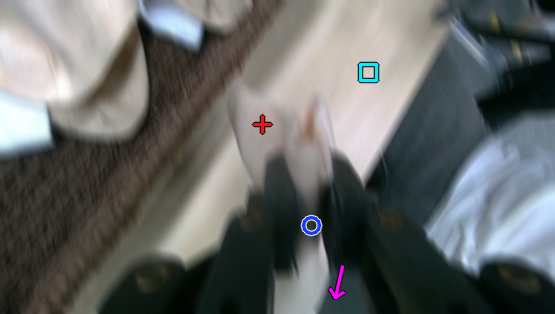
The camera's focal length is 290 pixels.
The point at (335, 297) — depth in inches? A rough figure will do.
approximately 14 in
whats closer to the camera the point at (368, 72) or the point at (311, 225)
the point at (311, 225)
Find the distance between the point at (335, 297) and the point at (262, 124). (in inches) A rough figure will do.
approximately 12 in
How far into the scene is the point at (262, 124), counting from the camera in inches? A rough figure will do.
approximately 5 in
